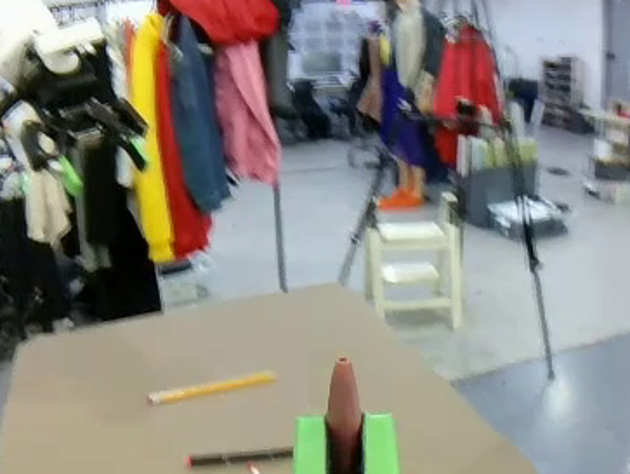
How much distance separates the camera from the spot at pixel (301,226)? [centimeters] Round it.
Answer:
463 cm
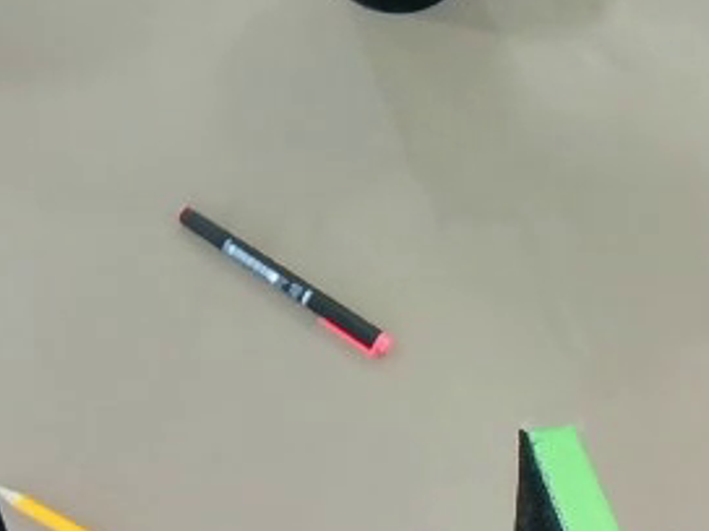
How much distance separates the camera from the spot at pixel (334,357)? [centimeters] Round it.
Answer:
48 cm
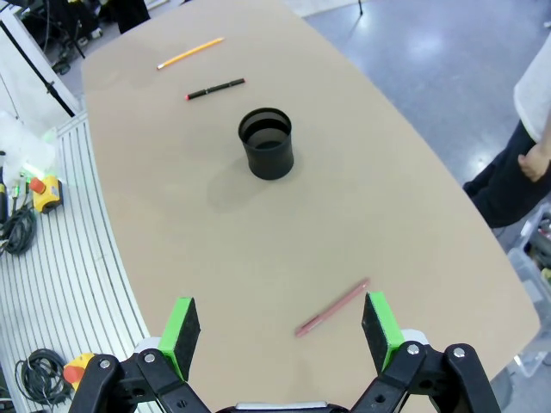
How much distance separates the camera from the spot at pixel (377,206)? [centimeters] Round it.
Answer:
51 cm
